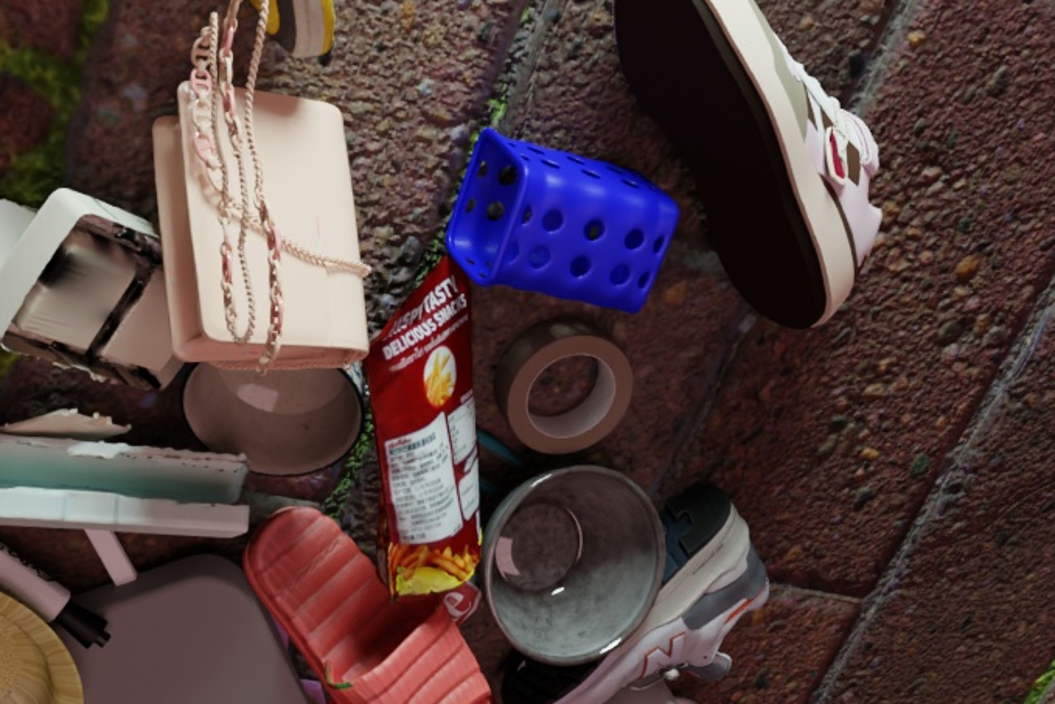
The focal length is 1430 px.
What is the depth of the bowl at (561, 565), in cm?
103.9
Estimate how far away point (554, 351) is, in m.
0.988
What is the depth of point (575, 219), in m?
0.866
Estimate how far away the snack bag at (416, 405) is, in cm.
93.0
